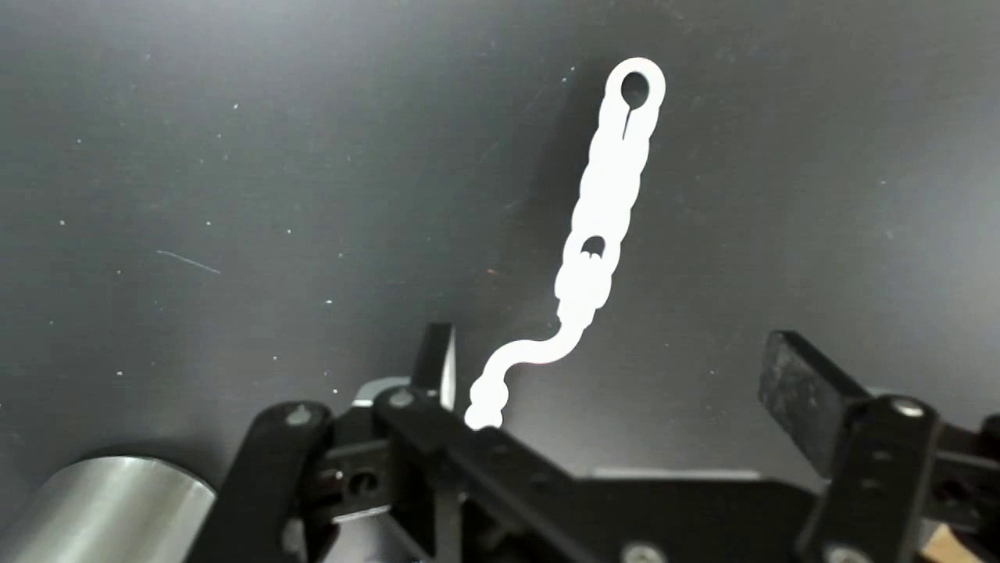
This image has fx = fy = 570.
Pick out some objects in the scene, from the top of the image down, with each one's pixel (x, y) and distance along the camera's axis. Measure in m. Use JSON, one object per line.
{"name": "white braided rope", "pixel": [619, 149], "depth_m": 0.234}
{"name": "silver metal cylinder", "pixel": [112, 509], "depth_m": 0.244}

